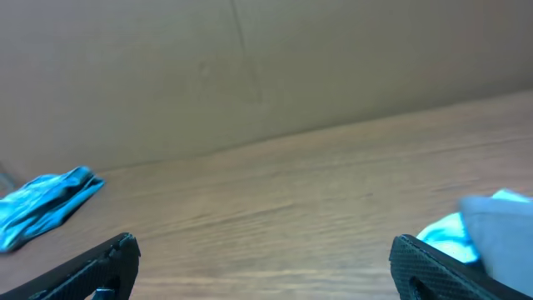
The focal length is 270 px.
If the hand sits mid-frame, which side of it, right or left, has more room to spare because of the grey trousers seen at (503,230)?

left

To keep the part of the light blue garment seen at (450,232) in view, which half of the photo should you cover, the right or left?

left

